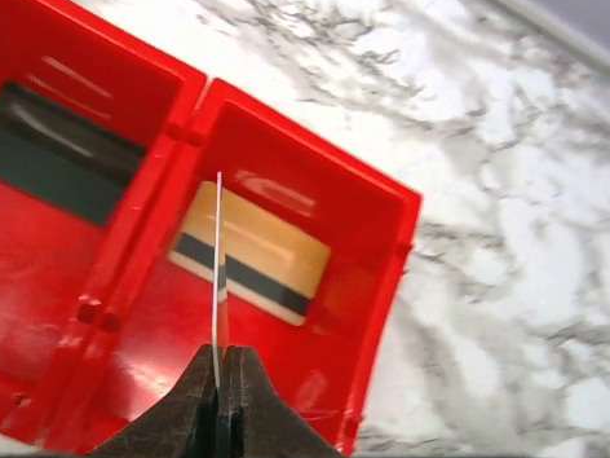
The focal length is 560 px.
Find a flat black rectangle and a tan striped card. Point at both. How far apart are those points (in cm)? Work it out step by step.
Flat black rectangle: at (49, 146), depth ≈ 30.0 cm
Tan striped card: at (248, 256), depth ≈ 32.5 cm
Difference in the image plane ≈ 12.1 cm
Depth difference = 32.5 - 30.0 = 2.5 cm
Distance = √(difference in the image plane² + depth difference²) = √(12.1² + 2.5²) = 12.4 cm
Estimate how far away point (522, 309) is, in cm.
38.7
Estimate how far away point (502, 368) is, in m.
0.372
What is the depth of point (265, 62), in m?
0.360
